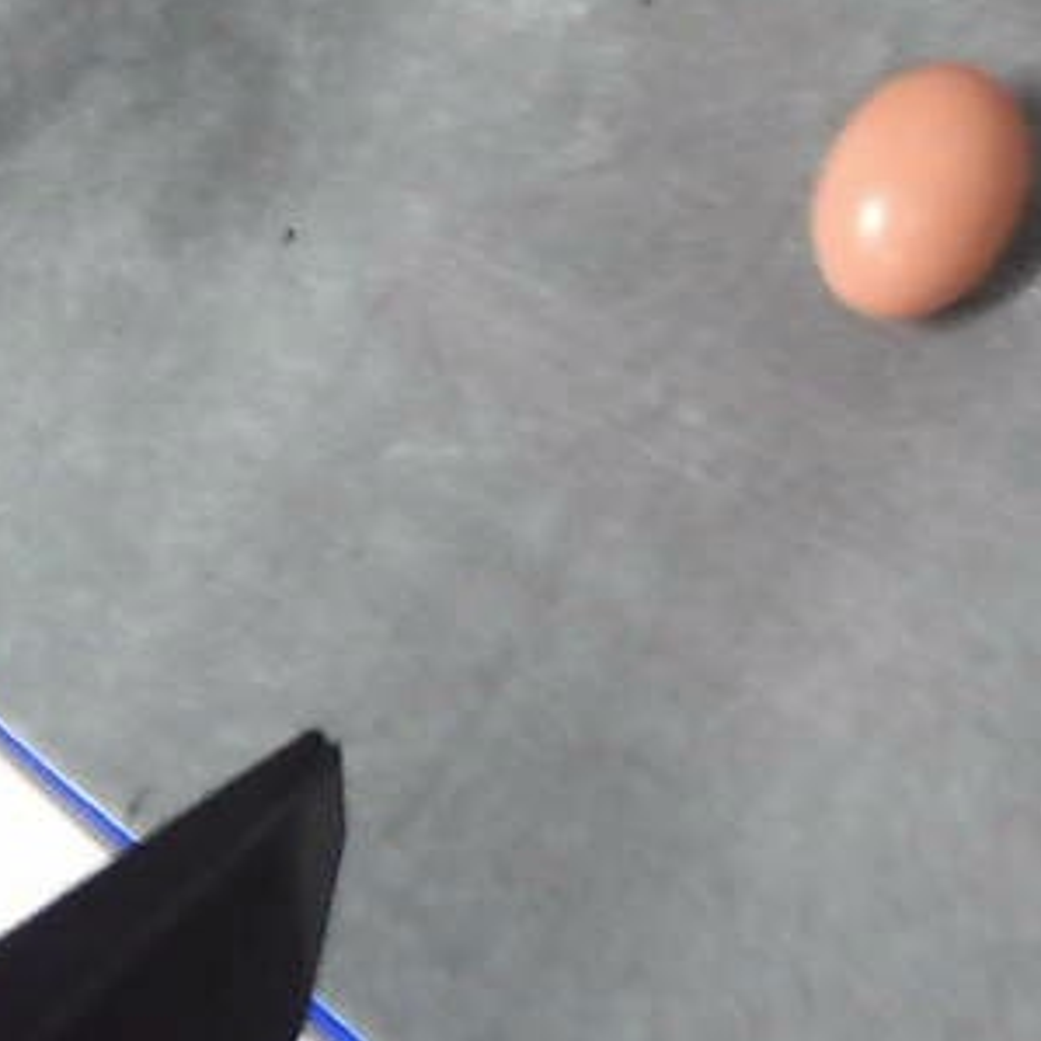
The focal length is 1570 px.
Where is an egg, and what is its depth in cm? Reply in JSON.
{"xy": [931, 168], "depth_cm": 32.9}
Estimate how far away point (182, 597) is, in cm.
41.4
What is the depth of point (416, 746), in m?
0.370
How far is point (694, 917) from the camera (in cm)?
32.8
